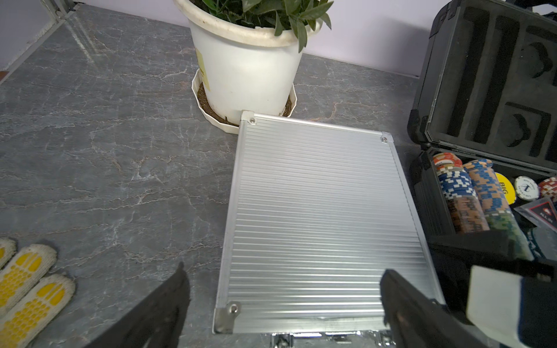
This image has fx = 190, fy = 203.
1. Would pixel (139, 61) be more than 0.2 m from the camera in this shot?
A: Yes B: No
A
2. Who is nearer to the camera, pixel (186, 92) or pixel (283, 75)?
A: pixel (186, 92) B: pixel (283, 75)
B
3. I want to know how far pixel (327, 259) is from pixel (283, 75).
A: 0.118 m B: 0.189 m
B
